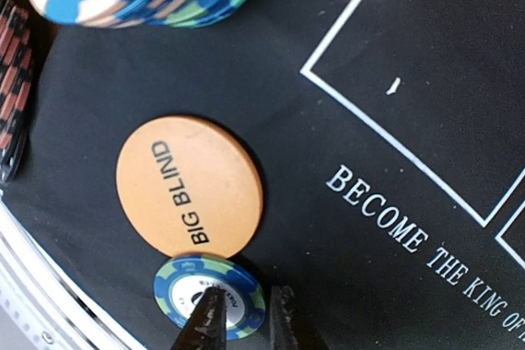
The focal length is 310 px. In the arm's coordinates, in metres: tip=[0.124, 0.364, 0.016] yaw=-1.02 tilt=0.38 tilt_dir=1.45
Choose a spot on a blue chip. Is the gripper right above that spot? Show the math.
Blue chip: at (185, 289)
Spot straight below the gripper: (248, 300)
Offset right in the picture ≈ -0.020 m
Offset up in the picture ≈ 0.002 m
Picture right, in the arm's axes = (cos(yaw), sin(yaw)) = (cos(-1.02), sin(-1.02)) = (0.523, -0.852)
Picture up, in the arm's axes = (-sin(yaw), cos(yaw)) = (0.852, 0.523)
Move = offset right · picture right + offset up · picture up = -0.020 · (0.523, -0.852) + 0.002 · (0.852, 0.523) = (-0.009, 0.018) m
New position = tip + move = (0.124, 0.364) + (-0.009, 0.018) = (0.115, 0.382) m
Distance to move = √((-0.009)² + 0.018²) = 0.02012 m
Lined up (within 0.02 m)? 0.02012 ≥ 0.02, so no
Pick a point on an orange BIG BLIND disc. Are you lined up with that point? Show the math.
Orange BIG BLIND disc: at (189, 187)
Spot straight below the gripper: (248, 300)
Offset right in the picture ≈ -0.016 m
Offset up in the picture ≈ 0.038 m
Picture right, in the arm's axes = (cos(yaw), sin(yaw)) = (cos(-1.02), sin(-1.02)) = (0.523, -0.852)
Picture up, in the arm's axes = (-sin(yaw), cos(yaw)) = (0.852, 0.523)
Move = offset right · picture right + offset up · picture up = -0.016 · (0.523, -0.852) + 0.038 · (0.852, 0.523) = (0.024, 0.034) m
New position = tip + move = (0.124, 0.364) + (0.024, 0.034) = (0.148, 0.398) m
Distance to move = √(0.024² + 0.034²) = 0.042 m
Lined up (within 0.02 m)? 0.042 ≥ 0.02, so no
